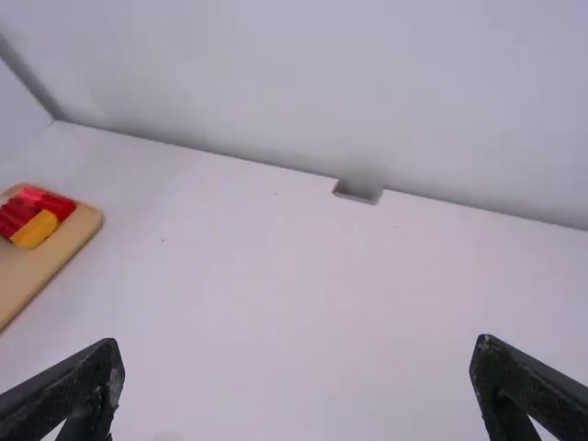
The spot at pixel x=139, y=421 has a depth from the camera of 36.0 cm.
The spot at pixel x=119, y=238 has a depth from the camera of 53.1 cm.
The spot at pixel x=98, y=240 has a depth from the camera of 53.8 cm.
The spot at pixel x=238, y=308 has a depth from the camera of 41.8 cm.
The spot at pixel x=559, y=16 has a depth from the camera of 28.0 cm.
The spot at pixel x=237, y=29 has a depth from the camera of 43.1 cm.
